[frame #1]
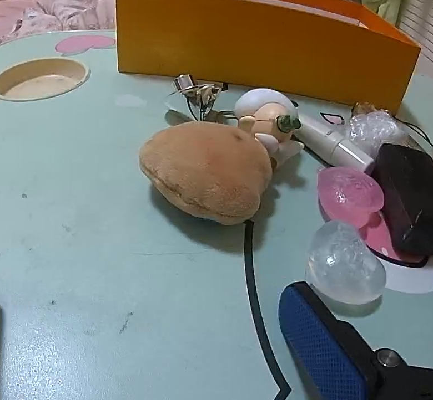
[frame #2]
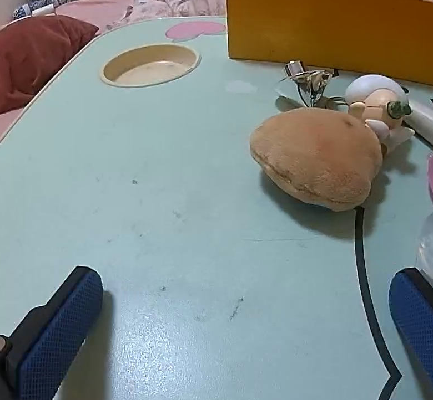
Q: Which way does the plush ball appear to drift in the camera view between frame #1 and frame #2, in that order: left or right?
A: right
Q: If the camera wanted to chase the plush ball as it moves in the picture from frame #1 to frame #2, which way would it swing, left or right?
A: right
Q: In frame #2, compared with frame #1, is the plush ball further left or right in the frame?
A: right
